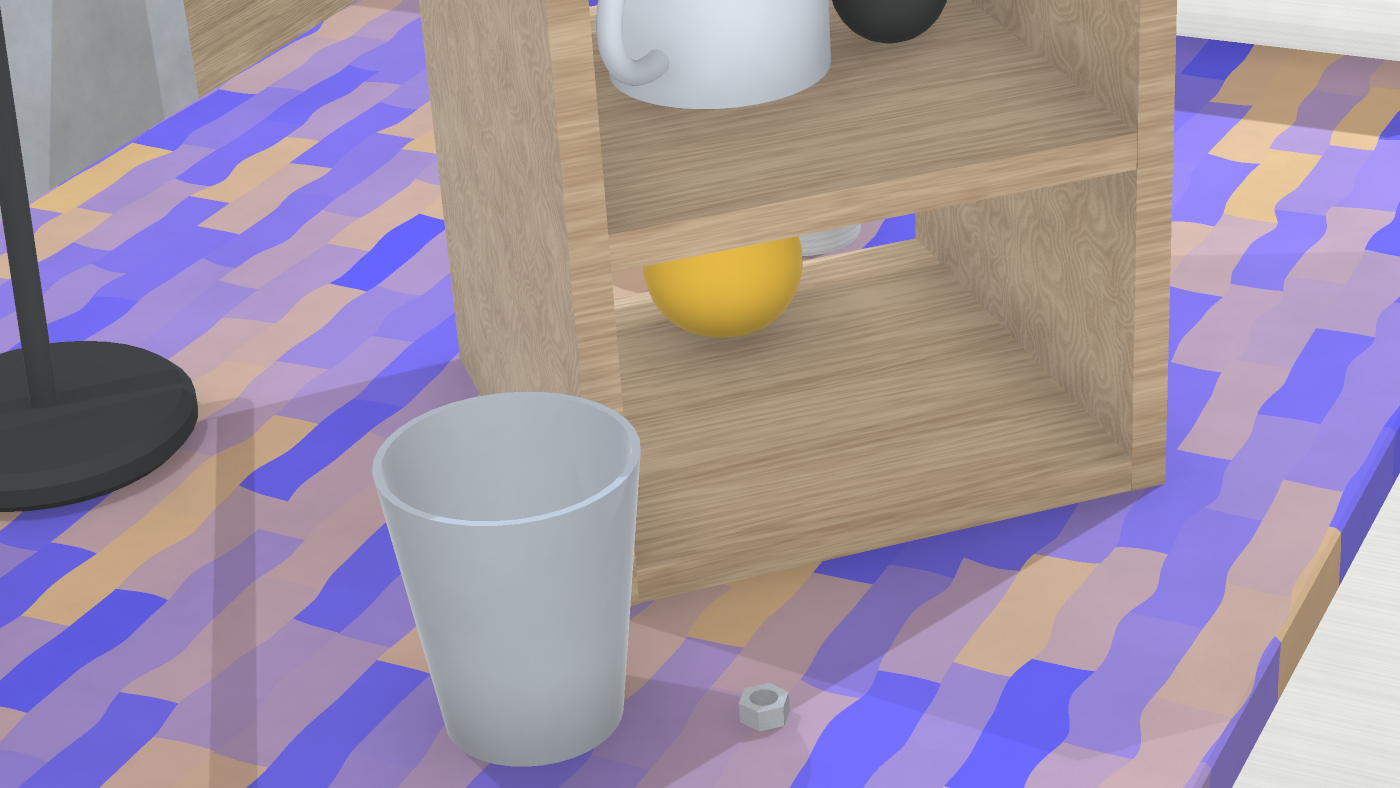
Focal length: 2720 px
### Say whether the nut near (764, 707) is located less than 0.5 metres from the camera that shot this. Answer yes or no.
no

### Compute the depth of the cup near (518, 583) in camera coordinates.
0.902 metres

### Please tell me the depth of point (1160, 374) as seen from the camera.
1.068 metres

### Where along the depth axis is point (843, 502), counting from the camera?
1.066 metres

### Ranking point (381, 186) and point (695, 499) by distance from the camera, which comes out farther?
point (381, 186)

### Is point (264, 746) more in the foreground than point (694, 360)? Answer yes or no.
yes

